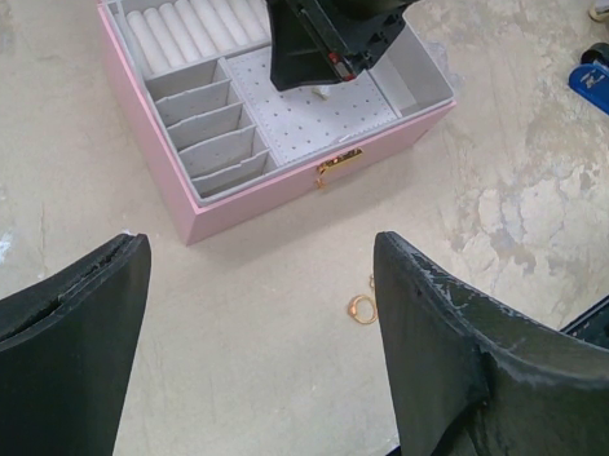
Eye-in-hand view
- How far ahead, along the approach direction, is the box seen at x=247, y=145 from the gripper fingers? Tell me briefly.
- About 7.4 inches.
- For alignment with the box, would you move the gripper left or right? Tell me briefly.
- I'd say left.
